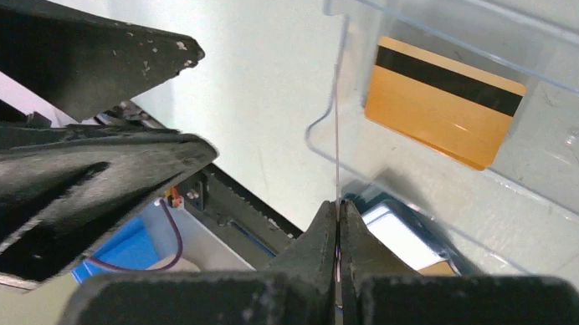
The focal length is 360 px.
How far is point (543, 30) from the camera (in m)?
0.177
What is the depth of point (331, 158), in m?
0.307
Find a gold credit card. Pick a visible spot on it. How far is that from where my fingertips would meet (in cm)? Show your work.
Where the fingertips would meet: pixel (338, 206), depth ≈ 14.9 cm
Gold credit card: pixel (442, 101), depth ≈ 20.8 cm
Forward = object depth - fingertip depth = 20.8 - 14.9 = 5.9 cm
Right of the fingertips ≈ 6.0 cm
Down from the fingertips ≈ -5.4 cm
Distance = sqrt(forward^2 + right^2 + down^2) = sqrt(5.9^2 + 6.0^2 + (-5.4)^2) = 10.0 cm
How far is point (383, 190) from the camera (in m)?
0.290
